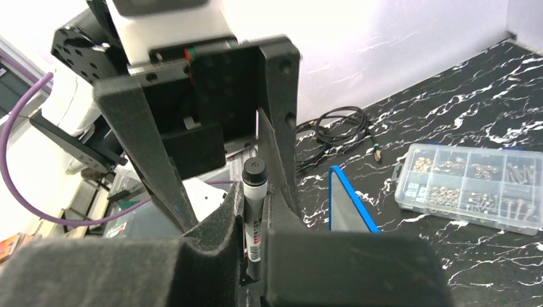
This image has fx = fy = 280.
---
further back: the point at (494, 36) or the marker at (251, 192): The point at (494, 36).
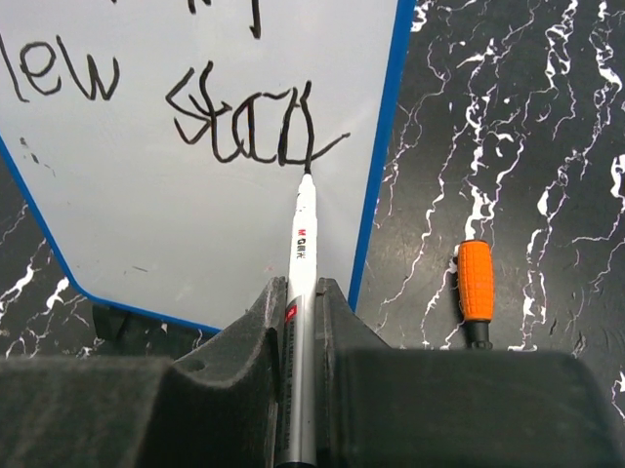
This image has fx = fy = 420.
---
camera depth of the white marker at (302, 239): 6.2 inches.
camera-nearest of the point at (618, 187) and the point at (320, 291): The point at (320, 291).
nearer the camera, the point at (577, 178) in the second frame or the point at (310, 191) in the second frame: The point at (310, 191) in the second frame.
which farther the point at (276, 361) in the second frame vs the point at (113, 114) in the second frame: The point at (113, 114) in the second frame.
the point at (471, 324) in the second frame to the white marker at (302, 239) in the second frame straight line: 8.4 inches.
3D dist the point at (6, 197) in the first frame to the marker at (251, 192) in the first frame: 110.2 inches.
